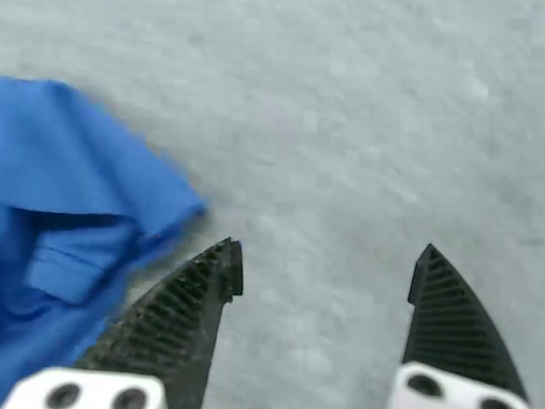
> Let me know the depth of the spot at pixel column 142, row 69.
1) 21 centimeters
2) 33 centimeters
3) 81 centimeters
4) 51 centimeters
1)
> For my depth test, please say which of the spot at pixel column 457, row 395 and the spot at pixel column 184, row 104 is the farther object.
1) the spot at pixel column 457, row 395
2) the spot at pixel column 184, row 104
2)
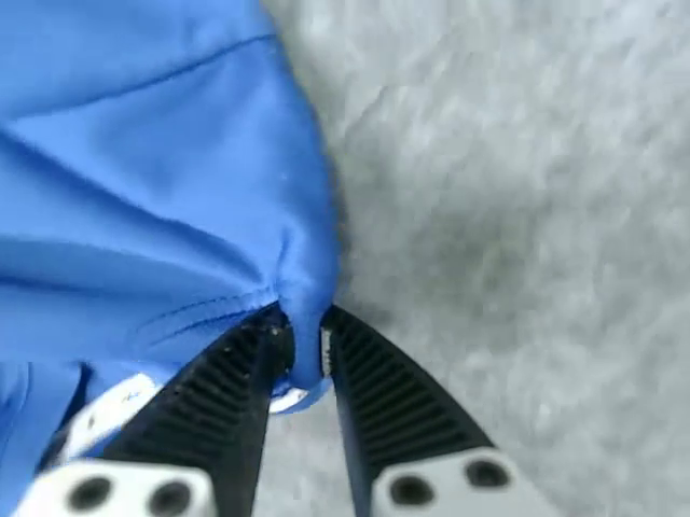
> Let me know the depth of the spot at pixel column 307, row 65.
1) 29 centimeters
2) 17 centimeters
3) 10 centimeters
3)
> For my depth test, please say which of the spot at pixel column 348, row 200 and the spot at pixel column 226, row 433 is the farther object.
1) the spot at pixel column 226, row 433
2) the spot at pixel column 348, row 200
2)
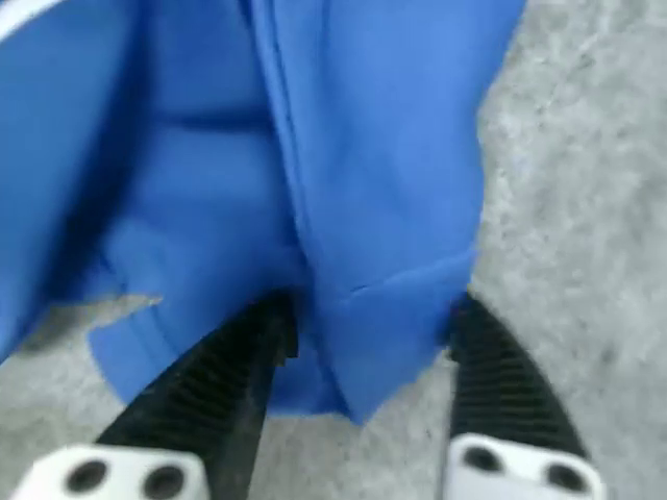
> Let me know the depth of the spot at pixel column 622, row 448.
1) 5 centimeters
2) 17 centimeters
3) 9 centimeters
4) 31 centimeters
2)
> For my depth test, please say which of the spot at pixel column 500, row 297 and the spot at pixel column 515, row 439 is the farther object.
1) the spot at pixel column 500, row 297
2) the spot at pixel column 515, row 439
1)
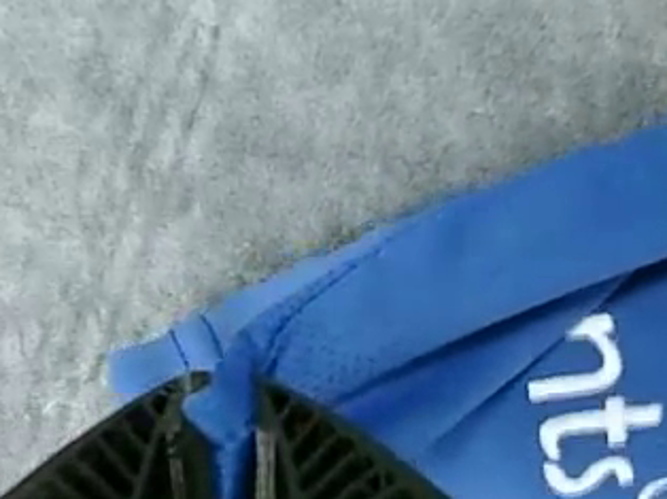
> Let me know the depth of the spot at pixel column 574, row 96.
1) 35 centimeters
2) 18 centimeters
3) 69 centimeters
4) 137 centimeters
2)
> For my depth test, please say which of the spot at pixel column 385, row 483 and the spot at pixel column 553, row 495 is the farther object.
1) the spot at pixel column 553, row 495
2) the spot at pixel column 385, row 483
1)
